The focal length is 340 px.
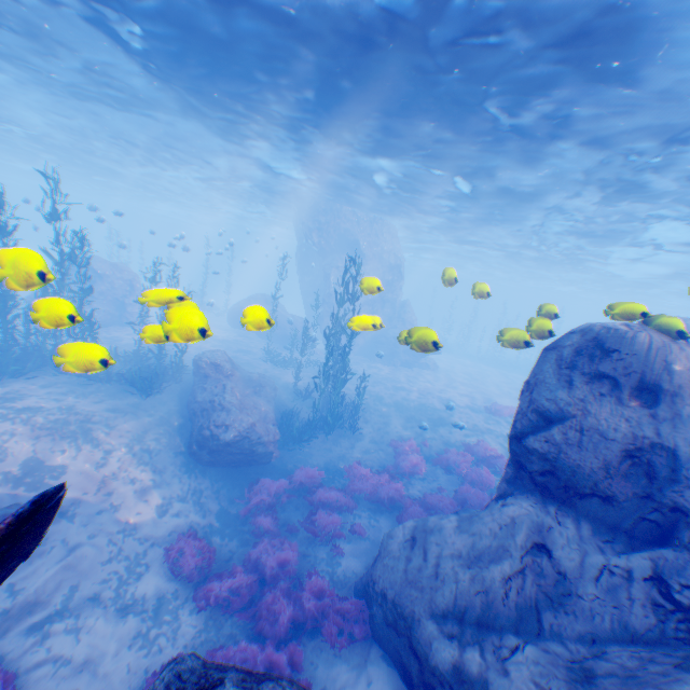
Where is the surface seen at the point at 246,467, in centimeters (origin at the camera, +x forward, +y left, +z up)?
(1355, 388, -481)

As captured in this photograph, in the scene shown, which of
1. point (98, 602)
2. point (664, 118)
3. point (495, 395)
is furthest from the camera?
point (495, 395)

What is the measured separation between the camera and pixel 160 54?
12164 mm

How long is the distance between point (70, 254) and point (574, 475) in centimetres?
1830

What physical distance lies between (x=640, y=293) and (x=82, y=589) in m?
60.5

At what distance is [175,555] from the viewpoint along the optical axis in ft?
30.9

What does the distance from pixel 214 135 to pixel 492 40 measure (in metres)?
15.7

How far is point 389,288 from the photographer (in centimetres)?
3281

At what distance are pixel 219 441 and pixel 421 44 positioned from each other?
13.7 m

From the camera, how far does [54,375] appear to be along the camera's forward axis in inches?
578

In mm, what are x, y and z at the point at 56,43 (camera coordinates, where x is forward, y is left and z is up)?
(12836, 10730, 11211)

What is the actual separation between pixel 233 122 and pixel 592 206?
1890 cm

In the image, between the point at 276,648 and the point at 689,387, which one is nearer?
the point at 689,387

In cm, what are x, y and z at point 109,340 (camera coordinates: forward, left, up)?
(2131, 1455, 30)

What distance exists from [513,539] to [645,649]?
2.06m

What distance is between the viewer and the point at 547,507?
21.9 feet

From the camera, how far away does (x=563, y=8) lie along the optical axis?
7316 mm

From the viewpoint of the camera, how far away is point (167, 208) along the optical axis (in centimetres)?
5797

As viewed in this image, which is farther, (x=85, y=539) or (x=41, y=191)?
(x=41, y=191)

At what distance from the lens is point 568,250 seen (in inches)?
1161

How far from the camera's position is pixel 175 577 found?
912cm

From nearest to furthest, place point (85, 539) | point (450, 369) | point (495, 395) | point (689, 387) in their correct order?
point (689, 387), point (85, 539), point (495, 395), point (450, 369)
